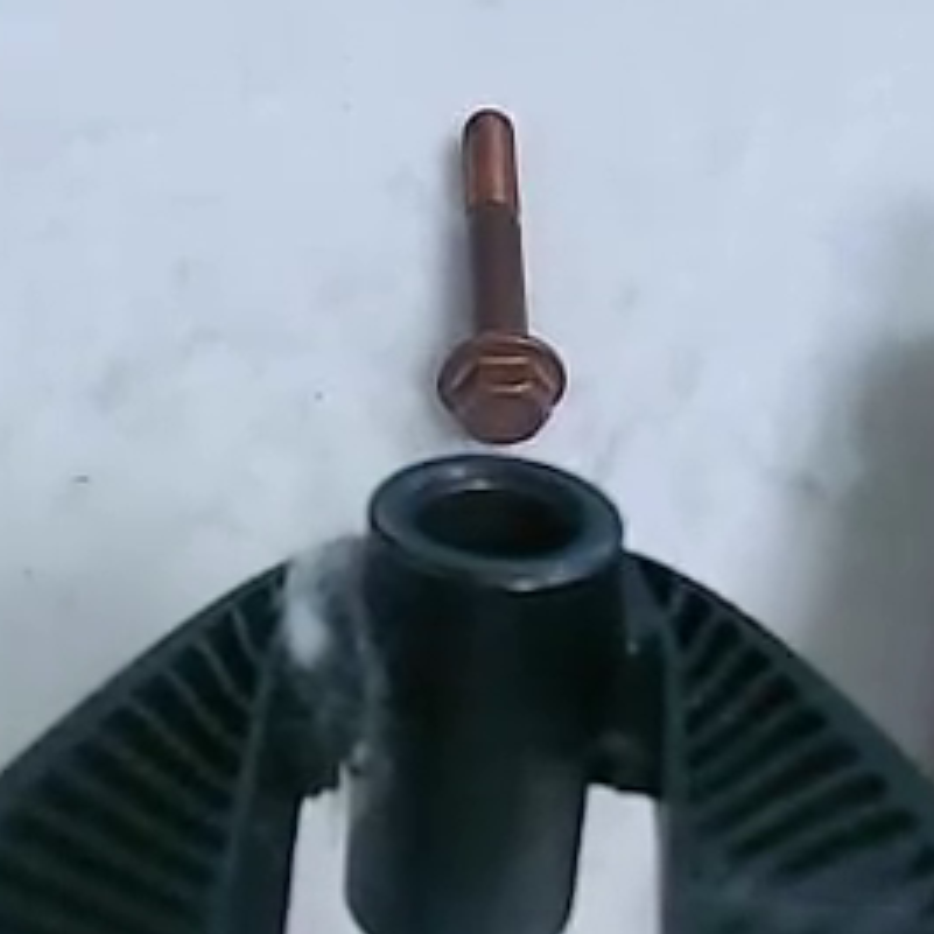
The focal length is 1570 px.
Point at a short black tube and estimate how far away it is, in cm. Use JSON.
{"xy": [480, 704], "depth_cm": 11.6}
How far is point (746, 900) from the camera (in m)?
0.091
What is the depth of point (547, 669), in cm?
11.6
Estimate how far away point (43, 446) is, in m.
0.256
